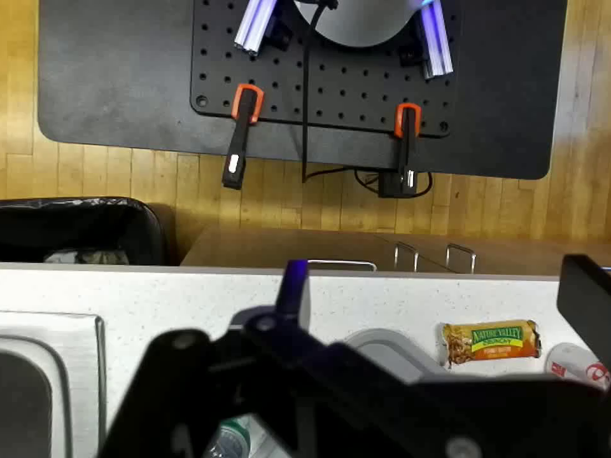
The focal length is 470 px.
What is the distance between the camera and the coke at x=571, y=364?
Answer: It's about 55.3 cm away.
I need to know: is the sprite at x=233, y=439 over 90 cm from the camera? Reply YES or NO.
Answer: NO.
Has the spot at x=300, y=439 got more than 15 cm of space between it and the camera? Reply YES or NO.
Answer: NO.
how far is the coke at x=571, y=364 from the sprite at x=233, y=439 in real life
Answer: Close to 41.2 cm.
Length of the straight line joining the spot at x=376, y=290 and the spot at x=472, y=317?
Answer: I'd say 12.8 cm.
